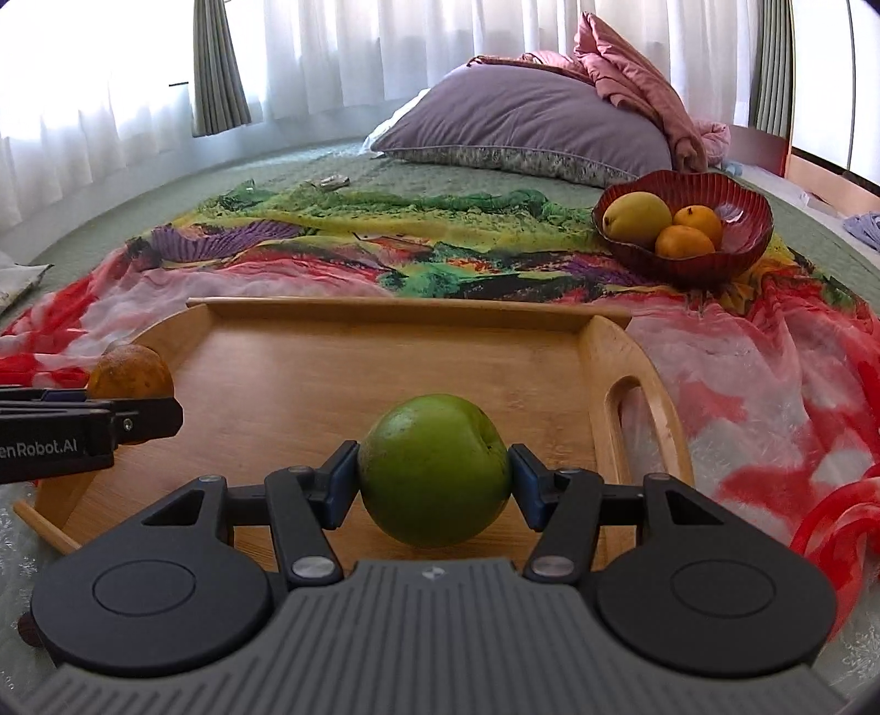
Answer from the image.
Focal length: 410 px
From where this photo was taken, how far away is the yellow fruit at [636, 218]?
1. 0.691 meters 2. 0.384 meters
2
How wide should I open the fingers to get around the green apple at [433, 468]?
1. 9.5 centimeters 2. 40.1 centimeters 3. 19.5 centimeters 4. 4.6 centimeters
4
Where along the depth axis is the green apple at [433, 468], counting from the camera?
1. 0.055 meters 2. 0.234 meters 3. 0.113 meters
3
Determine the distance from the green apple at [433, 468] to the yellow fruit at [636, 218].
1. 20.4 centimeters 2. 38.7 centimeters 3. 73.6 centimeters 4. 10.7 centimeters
2
